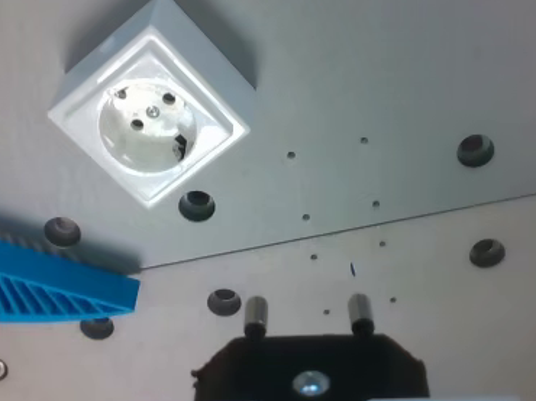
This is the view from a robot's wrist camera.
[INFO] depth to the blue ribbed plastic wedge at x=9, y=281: 424 millimeters
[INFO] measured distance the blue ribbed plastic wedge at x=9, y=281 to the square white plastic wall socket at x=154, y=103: 120 millimeters
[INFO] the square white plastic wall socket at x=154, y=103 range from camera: 376 millimeters
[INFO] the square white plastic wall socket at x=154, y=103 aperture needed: 72 millimeters
